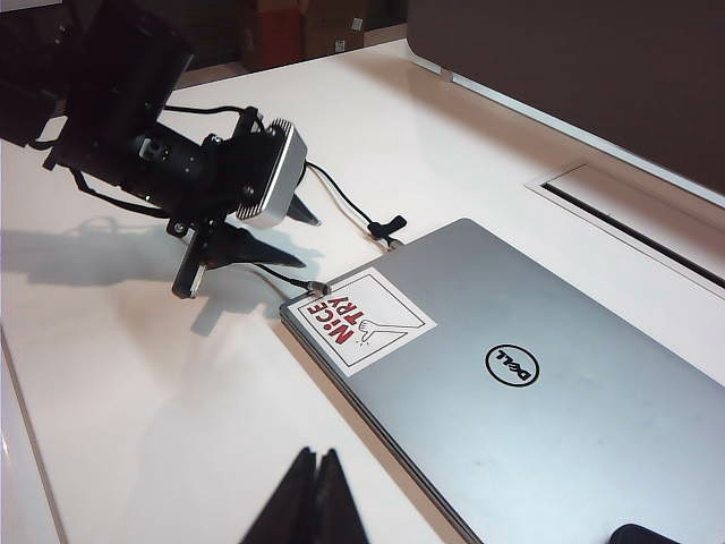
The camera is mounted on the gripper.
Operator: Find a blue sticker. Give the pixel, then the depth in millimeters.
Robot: Not in frame.
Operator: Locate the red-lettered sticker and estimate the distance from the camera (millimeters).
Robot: (354, 321), 426 millimetres
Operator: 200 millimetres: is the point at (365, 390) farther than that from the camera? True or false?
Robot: True.
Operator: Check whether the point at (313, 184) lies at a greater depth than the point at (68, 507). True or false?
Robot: True.
